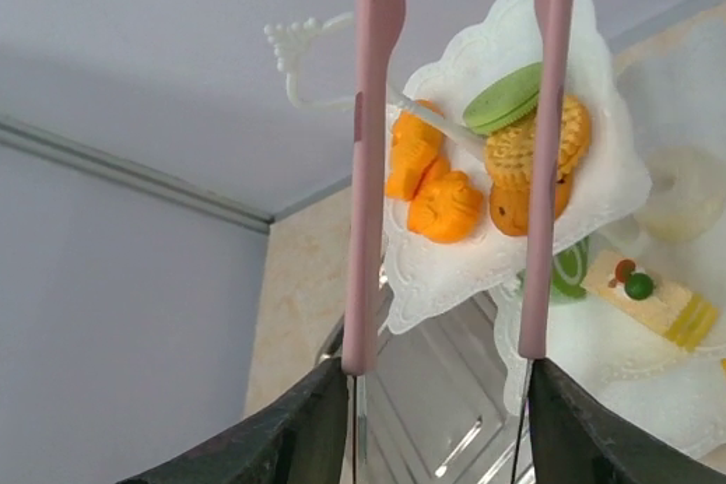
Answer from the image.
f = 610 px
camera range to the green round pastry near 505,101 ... 26.5cm
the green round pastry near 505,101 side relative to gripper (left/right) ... right
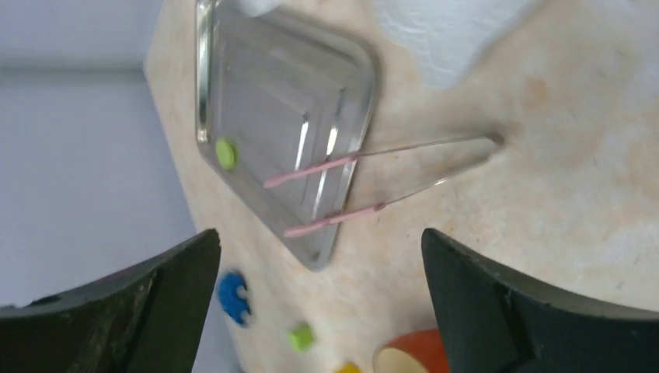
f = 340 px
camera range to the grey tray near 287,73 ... 36.2cm
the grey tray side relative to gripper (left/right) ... left
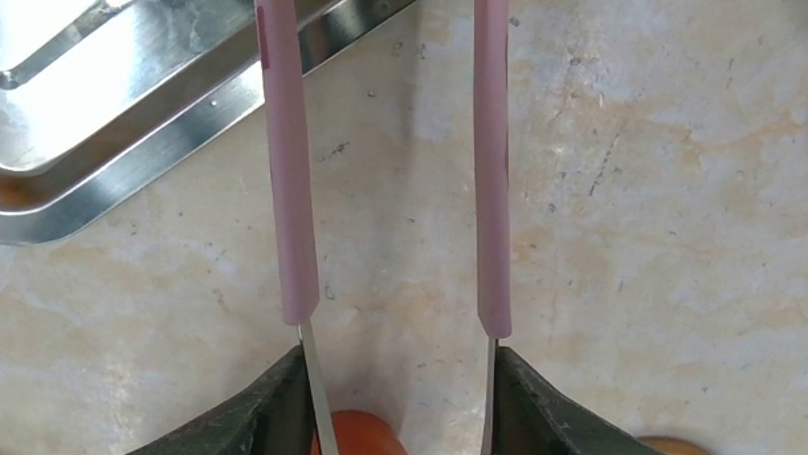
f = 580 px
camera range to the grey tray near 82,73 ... 16.7cm
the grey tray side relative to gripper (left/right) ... left
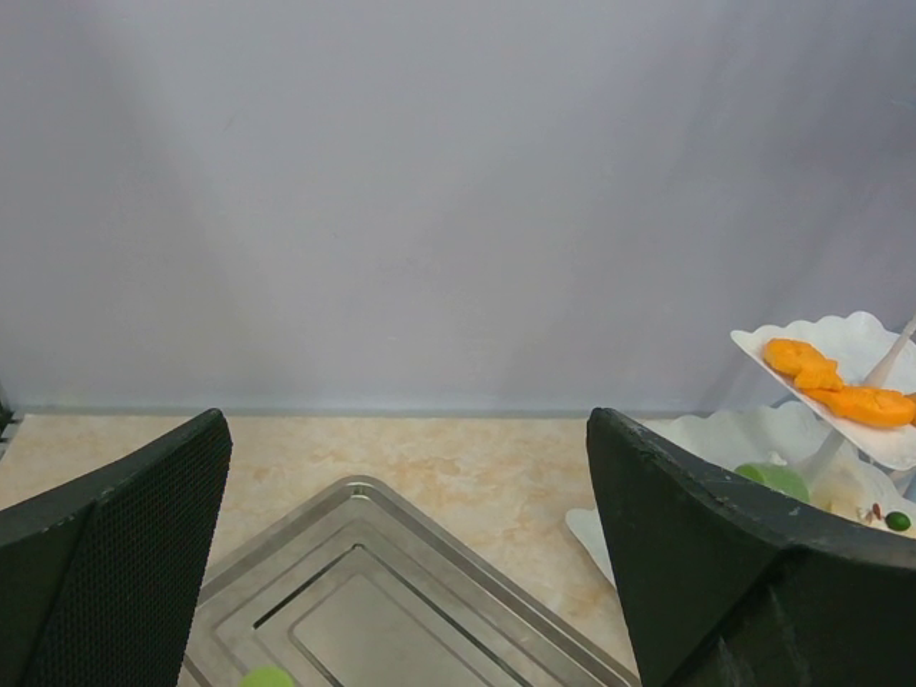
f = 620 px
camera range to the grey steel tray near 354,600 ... 53.9cm
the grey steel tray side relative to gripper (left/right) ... left
